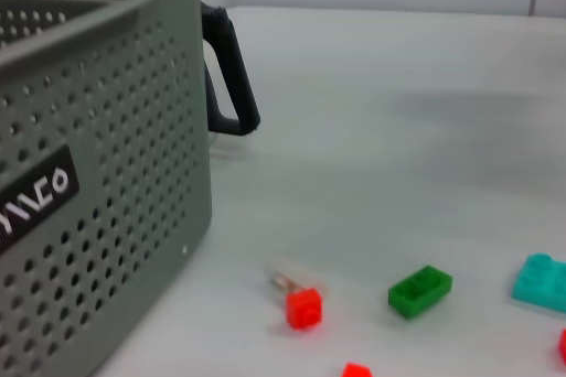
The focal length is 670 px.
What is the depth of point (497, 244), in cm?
38.8
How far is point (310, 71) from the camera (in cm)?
67.8
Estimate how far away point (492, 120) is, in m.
0.541
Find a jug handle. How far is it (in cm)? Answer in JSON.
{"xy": [228, 72], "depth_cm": 46.9}
